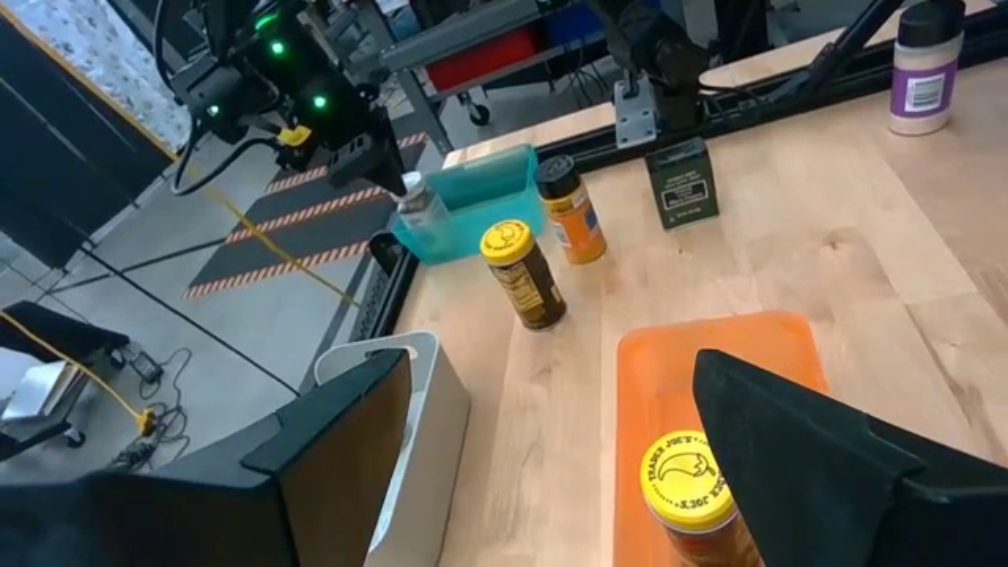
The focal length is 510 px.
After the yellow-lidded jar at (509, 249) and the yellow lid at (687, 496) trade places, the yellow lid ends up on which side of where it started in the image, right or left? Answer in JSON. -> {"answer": "left"}
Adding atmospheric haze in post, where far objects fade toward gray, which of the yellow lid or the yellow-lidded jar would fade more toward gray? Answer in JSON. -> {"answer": "the yellow-lidded jar"}
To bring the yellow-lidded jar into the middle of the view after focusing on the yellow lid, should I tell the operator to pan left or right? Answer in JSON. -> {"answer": "left"}
